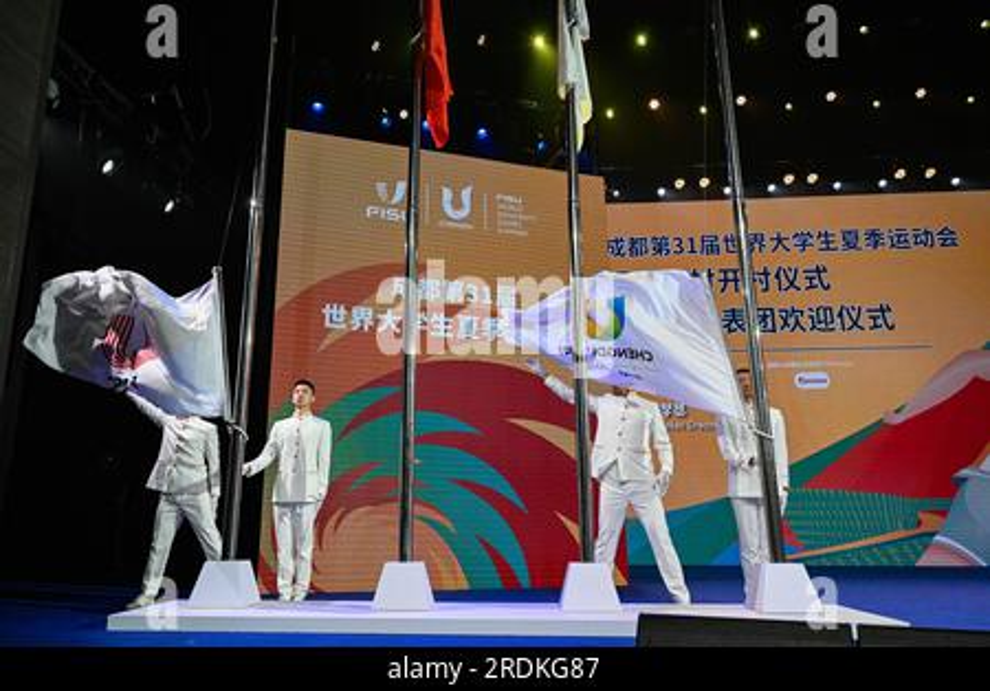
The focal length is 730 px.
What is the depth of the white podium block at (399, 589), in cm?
390.0
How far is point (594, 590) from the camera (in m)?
3.840
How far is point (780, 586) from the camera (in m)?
3.709
